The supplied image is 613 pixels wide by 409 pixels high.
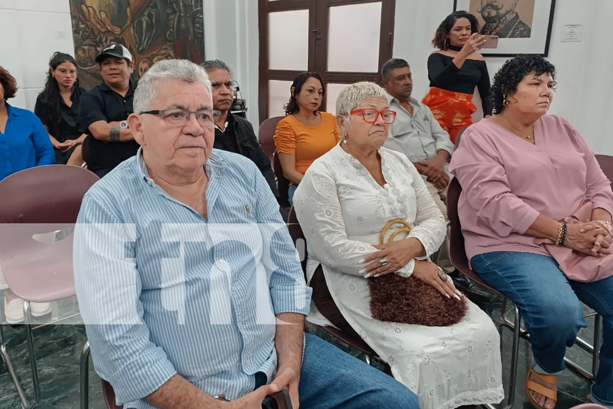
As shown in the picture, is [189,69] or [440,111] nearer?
[189,69]

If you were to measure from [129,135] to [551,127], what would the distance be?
2231mm

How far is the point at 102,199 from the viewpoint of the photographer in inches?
46.1

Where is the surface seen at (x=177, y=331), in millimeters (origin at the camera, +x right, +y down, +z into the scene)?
(-333, 326, 1185)

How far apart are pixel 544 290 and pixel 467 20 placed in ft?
7.35

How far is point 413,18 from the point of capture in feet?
13.7

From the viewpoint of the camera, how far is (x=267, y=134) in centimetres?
367

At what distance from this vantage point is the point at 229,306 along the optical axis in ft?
4.08

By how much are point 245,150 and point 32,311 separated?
1.49 m

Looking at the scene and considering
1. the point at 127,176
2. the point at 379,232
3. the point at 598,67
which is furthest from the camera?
the point at 598,67

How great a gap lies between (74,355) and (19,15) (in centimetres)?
341

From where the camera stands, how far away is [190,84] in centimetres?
127

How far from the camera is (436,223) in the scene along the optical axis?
1.85 m

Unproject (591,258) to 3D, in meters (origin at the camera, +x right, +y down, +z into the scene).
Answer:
(1.14, 0.22, 1.83)

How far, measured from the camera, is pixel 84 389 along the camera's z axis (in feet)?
4.65

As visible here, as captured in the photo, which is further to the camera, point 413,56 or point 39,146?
point 413,56

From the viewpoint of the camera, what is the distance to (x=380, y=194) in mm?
1771

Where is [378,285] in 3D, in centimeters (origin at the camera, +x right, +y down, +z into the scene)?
(26, 29, 165)

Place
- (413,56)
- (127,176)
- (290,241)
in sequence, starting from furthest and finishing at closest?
(413,56) → (290,241) → (127,176)

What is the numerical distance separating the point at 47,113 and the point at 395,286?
11.7ft

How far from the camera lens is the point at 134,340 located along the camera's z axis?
111 cm

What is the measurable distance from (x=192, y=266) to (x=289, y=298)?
1.10 feet

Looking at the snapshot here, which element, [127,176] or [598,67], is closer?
[127,176]
